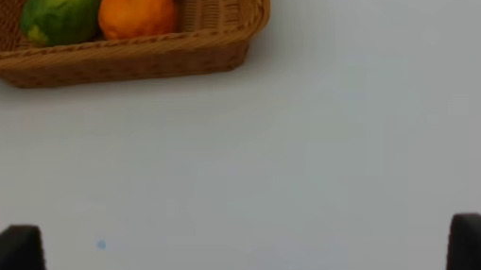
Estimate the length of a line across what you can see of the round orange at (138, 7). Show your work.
True size: about 7.3 cm
Edges: (98, 13), (174, 3)
Size in the image = sqrt((174 - 98)^2 + (13 - 3)^2) = 77 px
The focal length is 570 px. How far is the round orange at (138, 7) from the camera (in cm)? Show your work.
Distance = focal length * true size / size in the image = 570 * 7.3 / 77 = 54.0 cm
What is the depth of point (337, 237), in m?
0.414
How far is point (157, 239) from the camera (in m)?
0.429
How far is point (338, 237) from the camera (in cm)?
41.4
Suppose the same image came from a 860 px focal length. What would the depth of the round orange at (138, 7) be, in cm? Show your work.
Distance = focal length * true size / size in the image = 860 * 7.3 / 77 = 81.5 cm
